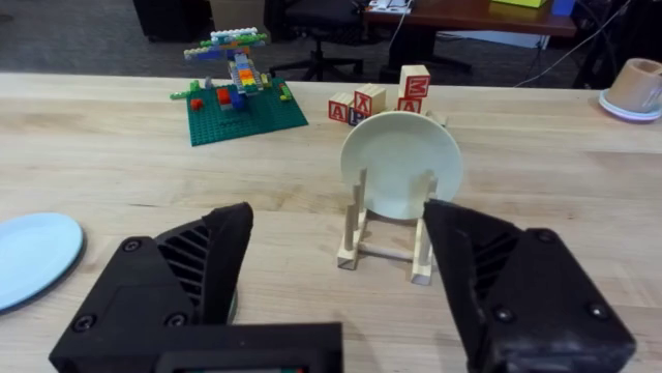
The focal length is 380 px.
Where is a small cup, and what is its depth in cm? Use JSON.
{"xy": [633, 94], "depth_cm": 52.4}
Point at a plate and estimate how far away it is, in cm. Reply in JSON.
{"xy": [398, 145], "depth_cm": 34.2}
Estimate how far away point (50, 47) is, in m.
3.057
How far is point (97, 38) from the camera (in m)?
3.189
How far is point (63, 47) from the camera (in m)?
3.053
